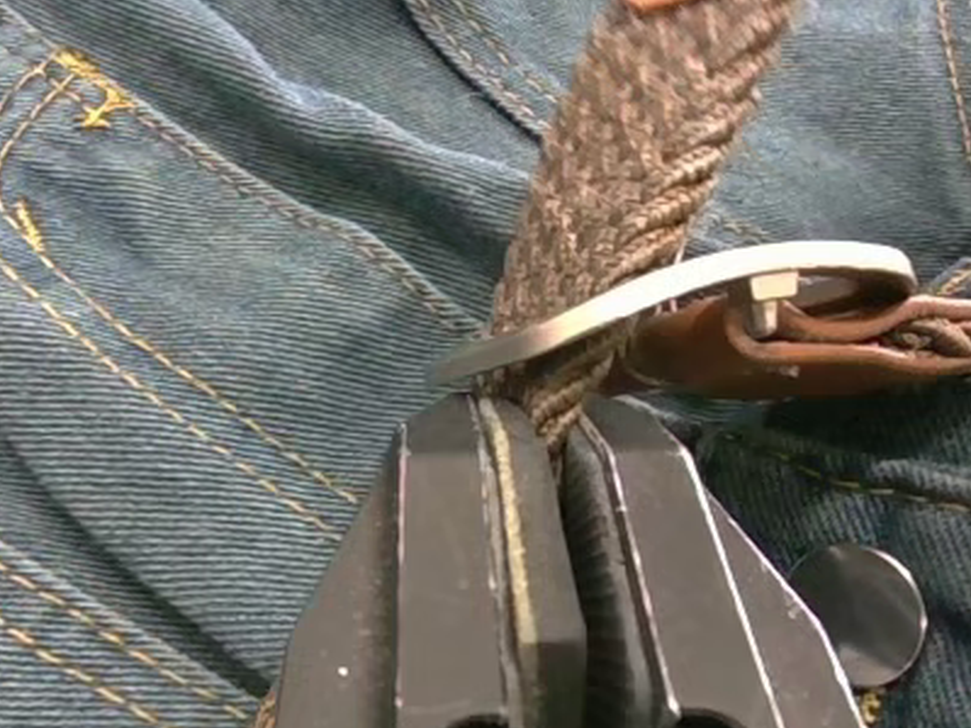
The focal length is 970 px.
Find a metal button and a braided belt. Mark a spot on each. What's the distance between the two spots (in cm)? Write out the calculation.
Metal button: at (860, 609), depth ≈ 9.6 cm
Braided belt: at (629, 171), depth ≈ 8.8 cm
Offset in the image plane ≈ 4.8 cm
Depth offset = 9.6 − 8.8 = 0.8 cm
Total distance = √(offset in the image plane² + depth offset²) = √(4.8² + 0.8²) = 4.9 cm
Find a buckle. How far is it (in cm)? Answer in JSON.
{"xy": [636, 298], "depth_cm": 8.1}
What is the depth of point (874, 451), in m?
0.102
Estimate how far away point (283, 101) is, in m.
0.176
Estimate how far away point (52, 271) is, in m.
0.149
